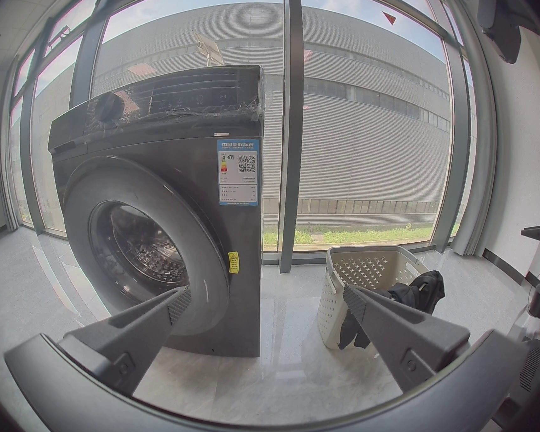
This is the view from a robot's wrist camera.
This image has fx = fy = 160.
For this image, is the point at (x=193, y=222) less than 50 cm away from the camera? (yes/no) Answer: yes
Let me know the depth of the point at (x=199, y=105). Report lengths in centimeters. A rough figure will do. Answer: Along the camera's viewing axis, the point at (x=199, y=105) is 20 cm out.
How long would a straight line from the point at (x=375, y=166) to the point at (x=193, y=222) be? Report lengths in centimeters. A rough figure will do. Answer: The distance of the point at (x=375, y=166) from the point at (x=193, y=222) is about 110 cm.
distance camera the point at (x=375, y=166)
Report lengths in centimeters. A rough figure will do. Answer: The point at (x=375, y=166) appears at a camera distance of 92 cm.
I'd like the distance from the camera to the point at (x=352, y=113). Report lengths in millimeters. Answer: In this image, the depth of the point at (x=352, y=113) is roughly 791 mm.
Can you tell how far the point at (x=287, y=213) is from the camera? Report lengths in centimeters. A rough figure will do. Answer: Relative to the camera, the point at (x=287, y=213) sits at a depth of 84 cm.
